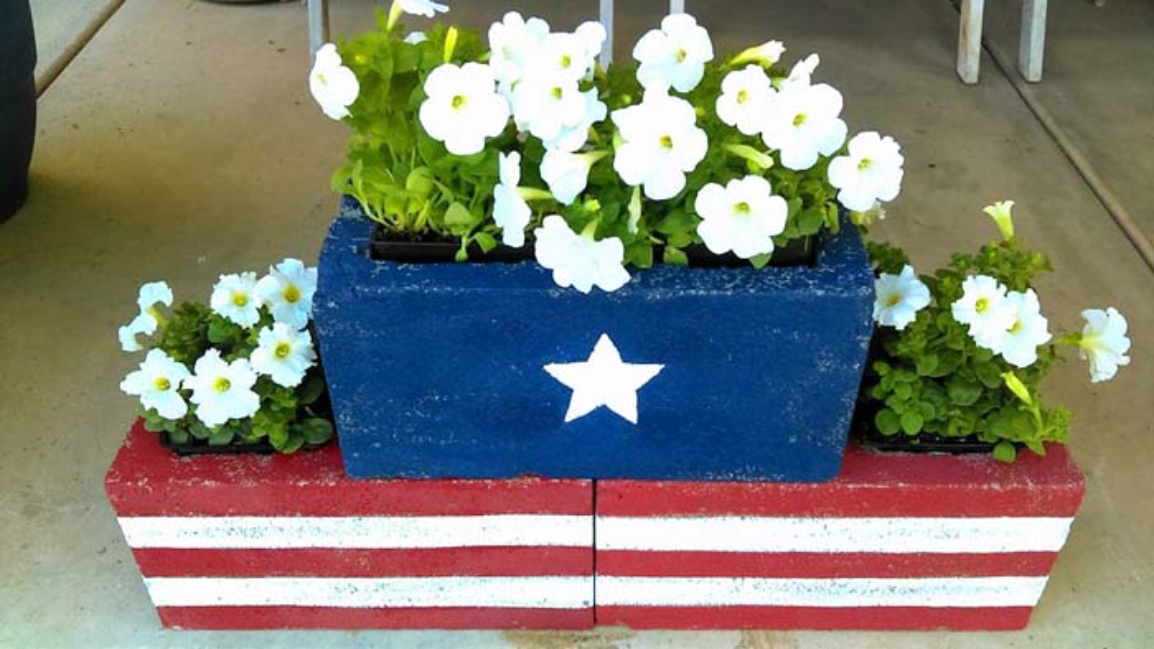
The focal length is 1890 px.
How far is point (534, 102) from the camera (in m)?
1.315
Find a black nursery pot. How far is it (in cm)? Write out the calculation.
Location: (525, 252)
Edges: (370, 249), (815, 256)
Span in pixels = √((815 − 370)² + (256 − 249)²) = 445 px
Actual span ≈ 32.8 cm
Depth = focal length × actual span ÷ span in pixels = 1890 × 32.8 ÷ 445 = 139.3 cm
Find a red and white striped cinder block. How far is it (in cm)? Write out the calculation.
Location: (350, 542)
Edges: (122, 526), (591, 565)
Span in pixels = √((591 − 122)² + (565 − 526)²) = 471 px
Actual span ≈ 37.0 cm
Depth = focal length × actual span ÷ span in pixels = 1890 × 37.0 ÷ 471 = 148.5 cm
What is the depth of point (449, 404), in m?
1.410
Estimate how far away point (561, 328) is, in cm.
137.1
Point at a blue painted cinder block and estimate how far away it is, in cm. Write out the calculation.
Location: (513, 325)
Edges: (325, 359), (859, 369)
Span in pixels = √((859 − 325)² + (369 − 359)²) = 534 px
Actual span ≈ 39.3 cm
Depth = focal length × actual span ÷ span in pixels = 1890 × 39.3 ÷ 534 = 139.1 cm
